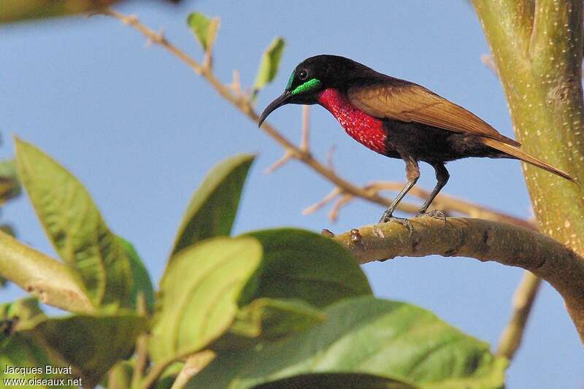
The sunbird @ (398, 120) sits 48.7 cm from the camera.
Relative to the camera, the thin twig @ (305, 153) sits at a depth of 49.9 cm.
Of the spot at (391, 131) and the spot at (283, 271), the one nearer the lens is the spot at (283, 271).
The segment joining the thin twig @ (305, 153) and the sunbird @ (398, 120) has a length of 4.3 cm.
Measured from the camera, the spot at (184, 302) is 23.0 cm away.
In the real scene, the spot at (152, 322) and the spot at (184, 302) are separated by 0.8 cm, point to point.
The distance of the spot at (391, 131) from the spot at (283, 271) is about 25.5 cm.
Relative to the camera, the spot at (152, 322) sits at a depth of 23.3 cm.
